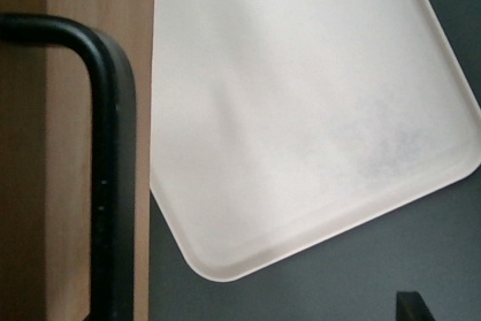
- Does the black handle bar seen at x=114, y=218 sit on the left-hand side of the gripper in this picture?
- Yes.
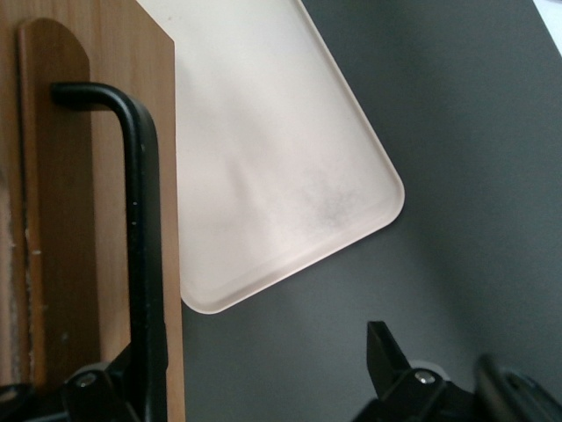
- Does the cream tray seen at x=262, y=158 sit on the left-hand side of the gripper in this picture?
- Yes.
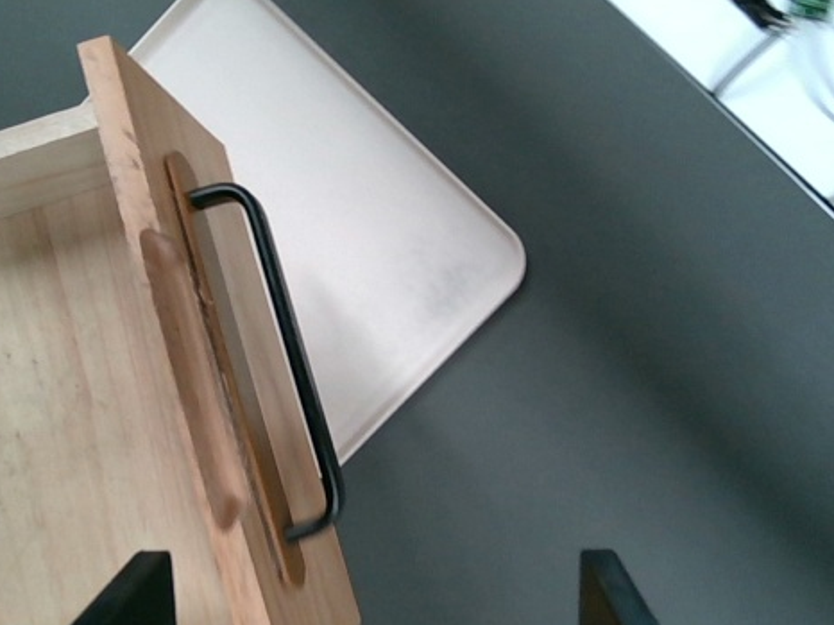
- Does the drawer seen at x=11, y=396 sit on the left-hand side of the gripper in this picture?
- Yes.
